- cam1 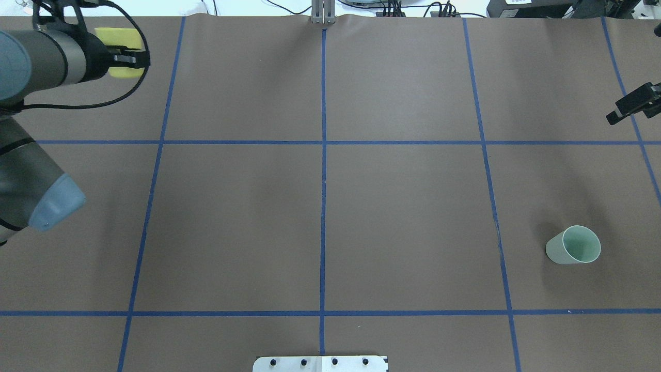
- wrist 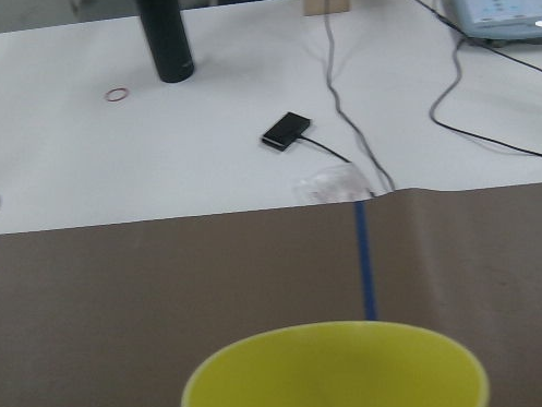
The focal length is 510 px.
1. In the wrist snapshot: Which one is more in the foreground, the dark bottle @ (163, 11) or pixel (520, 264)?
Of the dark bottle @ (163, 11) and pixel (520, 264), the shallower in depth is pixel (520, 264).
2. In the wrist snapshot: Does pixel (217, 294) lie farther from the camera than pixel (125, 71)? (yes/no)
no
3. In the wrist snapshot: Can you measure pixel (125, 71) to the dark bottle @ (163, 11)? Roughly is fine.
The distance of pixel (125, 71) from the dark bottle @ (163, 11) is about 16 centimetres.
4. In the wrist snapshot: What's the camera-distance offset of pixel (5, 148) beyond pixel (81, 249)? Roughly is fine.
Seen from the camera, pixel (5, 148) lies further off than pixel (81, 249) by about 29 centimetres.
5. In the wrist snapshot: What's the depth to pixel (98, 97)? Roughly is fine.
Pixel (98, 97) is at a depth of 90 centimetres.
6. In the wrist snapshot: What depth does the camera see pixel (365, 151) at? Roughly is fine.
The range from the camera to pixel (365, 151) is 71 centimetres.
